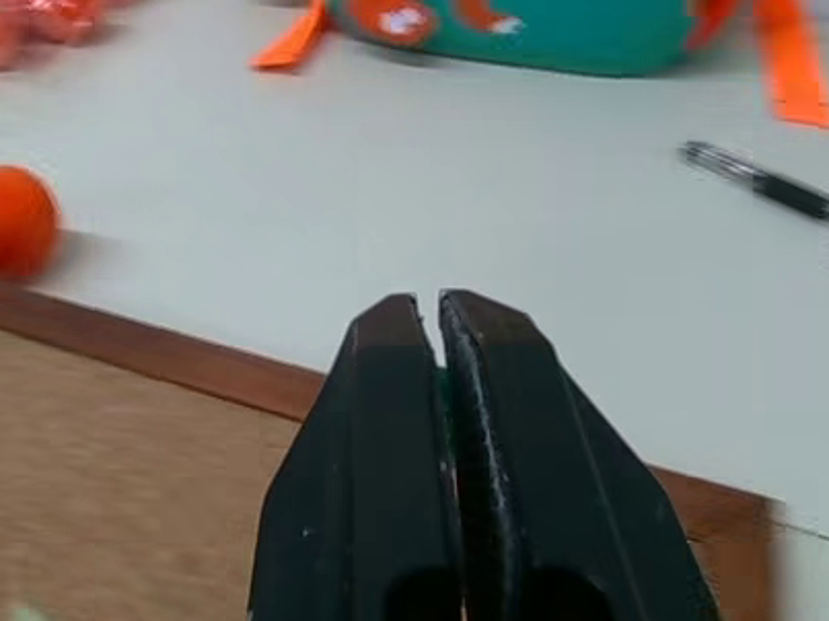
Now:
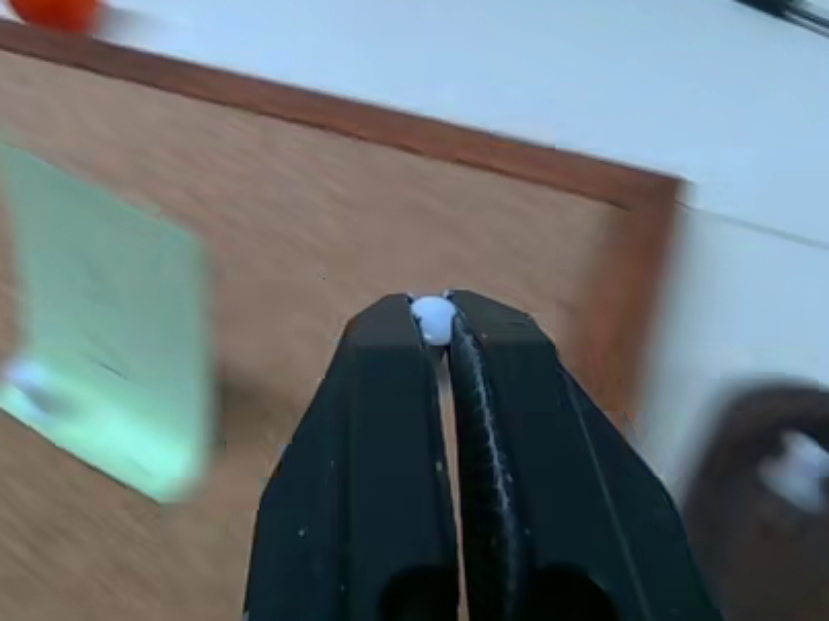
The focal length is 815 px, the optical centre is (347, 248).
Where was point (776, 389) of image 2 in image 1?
out of view
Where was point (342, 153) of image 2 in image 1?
hidden
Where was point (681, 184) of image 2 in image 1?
[772, 503]
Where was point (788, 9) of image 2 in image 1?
[824, 213]
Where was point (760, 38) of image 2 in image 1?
[796, 245]
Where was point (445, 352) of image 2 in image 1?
on the gripper
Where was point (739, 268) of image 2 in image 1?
out of view
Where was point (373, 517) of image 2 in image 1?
on the gripper
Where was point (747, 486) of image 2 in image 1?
out of view
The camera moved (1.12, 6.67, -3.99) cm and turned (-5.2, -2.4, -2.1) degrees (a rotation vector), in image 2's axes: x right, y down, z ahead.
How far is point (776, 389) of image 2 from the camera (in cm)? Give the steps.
Match in image 1: out of view, so can't triangulate
Depth ≈ 17.9 cm
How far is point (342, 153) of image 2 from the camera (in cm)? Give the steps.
Match in image 1: hidden, so can't triangulate
Depth ≈ 24.9 cm
